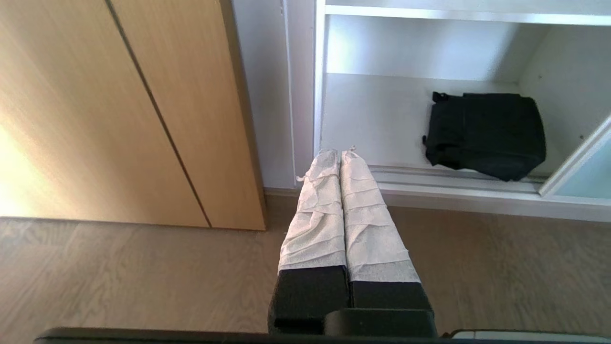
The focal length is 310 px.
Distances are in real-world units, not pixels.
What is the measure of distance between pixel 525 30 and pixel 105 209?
4.721ft

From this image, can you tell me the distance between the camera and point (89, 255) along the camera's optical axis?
2.770ft

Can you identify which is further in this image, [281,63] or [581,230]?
[581,230]

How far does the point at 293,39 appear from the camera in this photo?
574 mm

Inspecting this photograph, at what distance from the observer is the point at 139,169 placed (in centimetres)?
68.6

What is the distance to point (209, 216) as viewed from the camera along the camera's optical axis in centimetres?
82.6

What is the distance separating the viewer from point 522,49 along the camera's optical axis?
3.662ft

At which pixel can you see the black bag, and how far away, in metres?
(484, 133), 0.913 metres

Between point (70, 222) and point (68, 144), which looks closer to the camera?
point (68, 144)

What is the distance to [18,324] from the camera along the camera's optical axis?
0.733 meters

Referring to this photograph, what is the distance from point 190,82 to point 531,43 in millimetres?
1192

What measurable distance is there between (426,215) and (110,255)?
35.66 inches

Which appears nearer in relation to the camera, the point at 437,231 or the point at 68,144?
the point at 68,144

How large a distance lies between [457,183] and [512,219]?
0.204 m

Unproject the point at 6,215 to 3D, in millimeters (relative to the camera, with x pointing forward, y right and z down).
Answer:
(915, -894, 120)

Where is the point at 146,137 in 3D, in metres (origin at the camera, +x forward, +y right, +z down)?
(0.607, -0.314, -0.074)

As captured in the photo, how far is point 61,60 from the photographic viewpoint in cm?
48.7

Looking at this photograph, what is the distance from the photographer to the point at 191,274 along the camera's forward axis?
0.802 m
